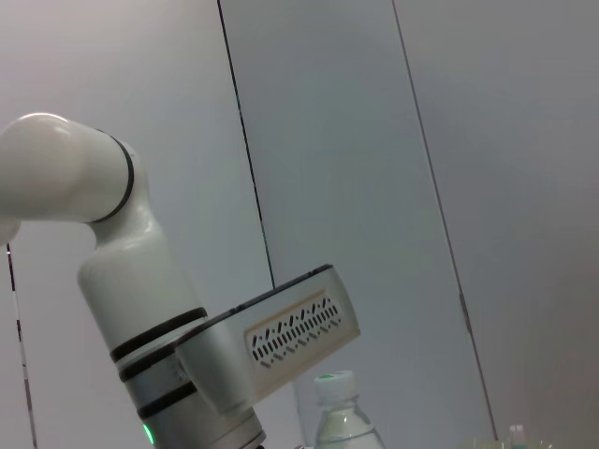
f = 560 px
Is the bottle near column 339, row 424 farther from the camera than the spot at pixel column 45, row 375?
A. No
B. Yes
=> A. No
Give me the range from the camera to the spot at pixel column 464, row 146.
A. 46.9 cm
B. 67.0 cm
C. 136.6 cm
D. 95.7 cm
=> B. 67.0 cm
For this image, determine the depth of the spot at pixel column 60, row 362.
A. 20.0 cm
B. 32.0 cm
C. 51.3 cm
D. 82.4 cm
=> D. 82.4 cm
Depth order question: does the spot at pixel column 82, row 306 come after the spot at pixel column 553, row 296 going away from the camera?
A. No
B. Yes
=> B. Yes
